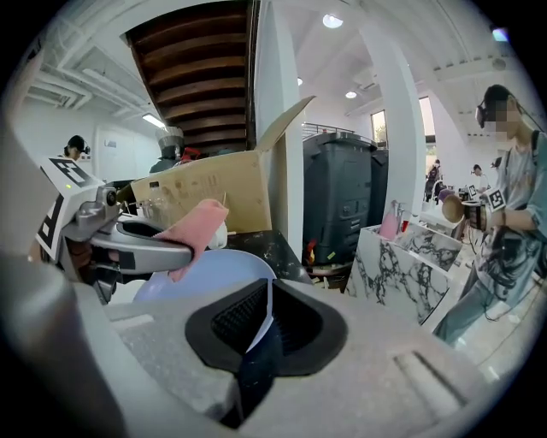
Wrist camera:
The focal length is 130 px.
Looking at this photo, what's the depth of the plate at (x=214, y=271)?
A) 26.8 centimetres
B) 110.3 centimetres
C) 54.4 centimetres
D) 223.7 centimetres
A
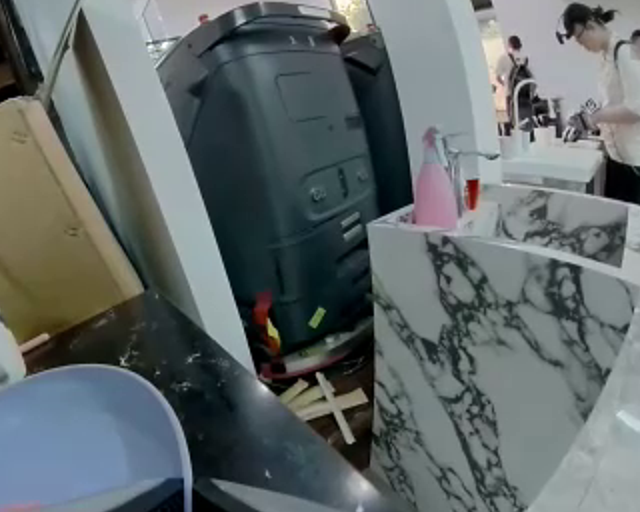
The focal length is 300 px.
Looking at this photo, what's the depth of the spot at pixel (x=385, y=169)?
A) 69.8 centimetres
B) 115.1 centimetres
B
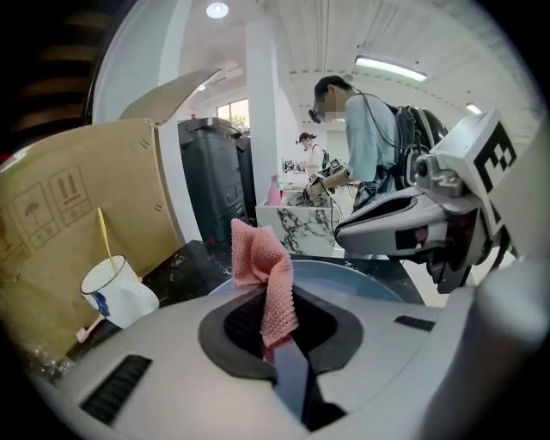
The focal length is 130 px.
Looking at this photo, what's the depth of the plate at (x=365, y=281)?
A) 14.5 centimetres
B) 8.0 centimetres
A
